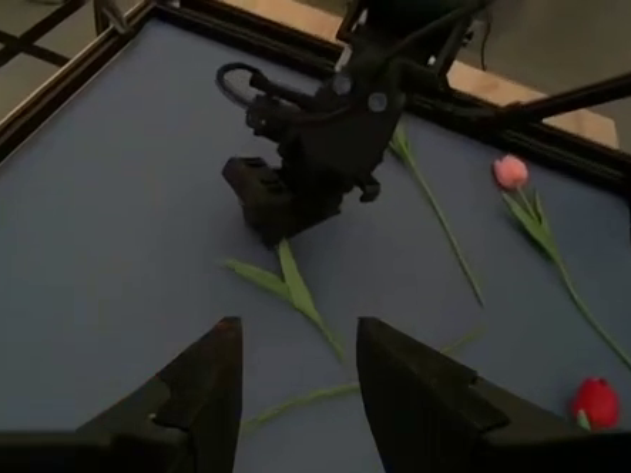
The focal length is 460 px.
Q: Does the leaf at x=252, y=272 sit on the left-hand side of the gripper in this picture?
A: yes
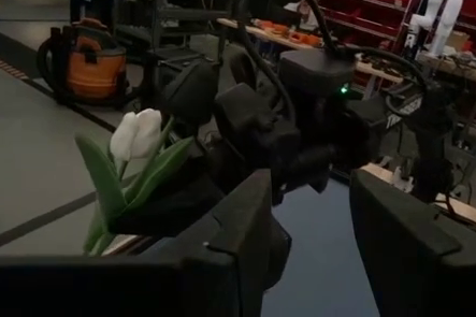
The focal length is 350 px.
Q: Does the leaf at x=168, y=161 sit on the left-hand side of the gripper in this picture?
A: yes
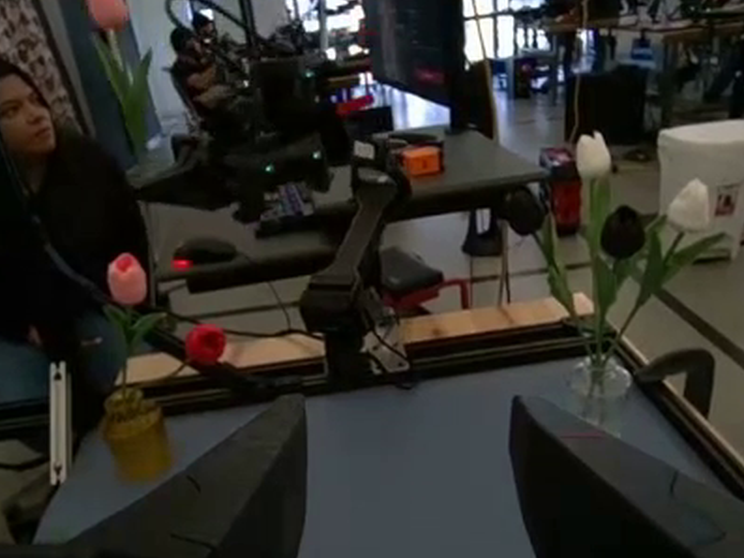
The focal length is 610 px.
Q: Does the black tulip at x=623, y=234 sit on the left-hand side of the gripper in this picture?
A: no
